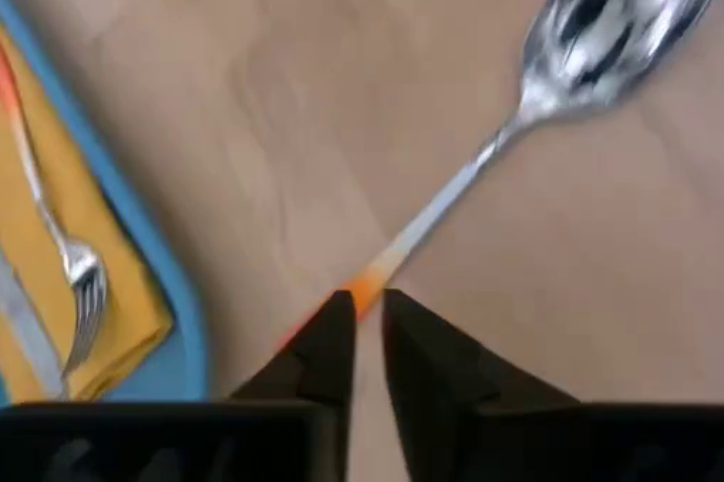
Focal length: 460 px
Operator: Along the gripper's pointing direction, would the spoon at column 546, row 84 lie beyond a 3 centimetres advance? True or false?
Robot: true
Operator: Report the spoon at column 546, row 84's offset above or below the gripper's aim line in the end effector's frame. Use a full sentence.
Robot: Move the gripper 4.7 centimetres up.
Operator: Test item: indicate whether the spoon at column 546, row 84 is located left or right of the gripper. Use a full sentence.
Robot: The spoon at column 546, row 84 is positioned to the gripper's right.
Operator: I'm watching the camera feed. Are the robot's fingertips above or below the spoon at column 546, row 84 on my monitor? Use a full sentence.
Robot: In the image, the robot's fingertips are below the spoon at column 546, row 84.
